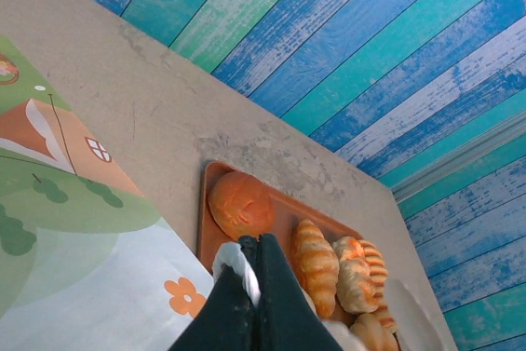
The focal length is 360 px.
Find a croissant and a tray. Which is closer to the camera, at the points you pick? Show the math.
Croissant: at (315, 262), depth ≈ 48.7 cm
Tray: at (290, 210), depth ≈ 58.5 cm
Compare the depths: 48.7 < 58.5
Closer: croissant
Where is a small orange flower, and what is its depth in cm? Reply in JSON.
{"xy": [184, 300], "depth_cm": 16.6}
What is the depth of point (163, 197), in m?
0.42
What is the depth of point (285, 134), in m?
0.74
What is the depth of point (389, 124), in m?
0.85
